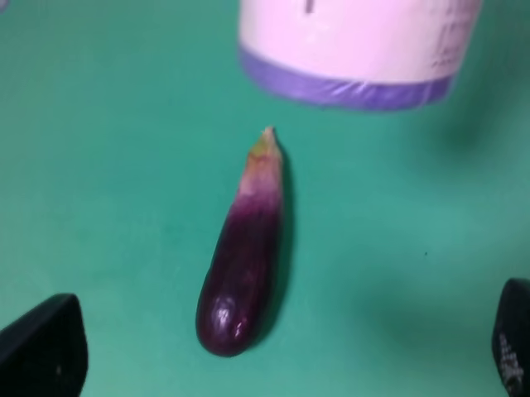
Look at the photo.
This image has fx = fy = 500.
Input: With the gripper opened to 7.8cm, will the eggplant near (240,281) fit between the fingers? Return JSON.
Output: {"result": true}
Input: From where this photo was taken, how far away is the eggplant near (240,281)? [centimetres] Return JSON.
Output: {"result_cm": 30.6}
